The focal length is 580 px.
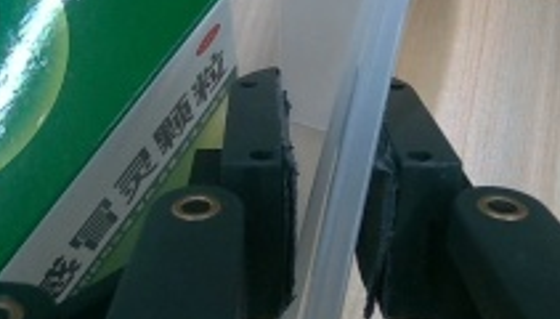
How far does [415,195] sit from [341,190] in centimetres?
1.1

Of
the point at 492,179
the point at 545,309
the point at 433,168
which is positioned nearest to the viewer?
the point at 545,309

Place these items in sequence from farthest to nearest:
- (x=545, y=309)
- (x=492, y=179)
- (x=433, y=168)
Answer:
(x=492, y=179) > (x=433, y=168) > (x=545, y=309)

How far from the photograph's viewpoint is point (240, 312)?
6.2 cm

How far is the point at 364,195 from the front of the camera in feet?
0.29

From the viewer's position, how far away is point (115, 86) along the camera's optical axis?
0.10m

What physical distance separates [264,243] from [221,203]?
11 mm

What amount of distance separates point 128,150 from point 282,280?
3.7cm

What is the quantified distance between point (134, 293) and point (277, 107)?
0.04 m

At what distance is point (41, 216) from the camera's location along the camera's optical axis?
0.297ft

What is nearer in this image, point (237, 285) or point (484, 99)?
point (237, 285)

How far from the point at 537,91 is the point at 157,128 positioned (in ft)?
0.45

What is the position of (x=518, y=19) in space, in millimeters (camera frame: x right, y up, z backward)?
(81, 47, -193)

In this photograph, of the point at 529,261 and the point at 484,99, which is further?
the point at 484,99

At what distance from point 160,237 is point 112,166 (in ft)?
0.11

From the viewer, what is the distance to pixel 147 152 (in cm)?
9.8

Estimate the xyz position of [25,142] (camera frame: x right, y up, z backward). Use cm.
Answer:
(-4.1, 0.3, -9.4)

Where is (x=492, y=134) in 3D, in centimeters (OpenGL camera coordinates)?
(6.6, 0.8, -17.9)

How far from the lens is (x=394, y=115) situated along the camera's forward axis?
9.4 cm

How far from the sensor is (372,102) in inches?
3.42

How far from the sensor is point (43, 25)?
100mm

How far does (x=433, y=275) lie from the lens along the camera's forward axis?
85 mm

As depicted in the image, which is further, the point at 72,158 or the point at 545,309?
the point at 72,158
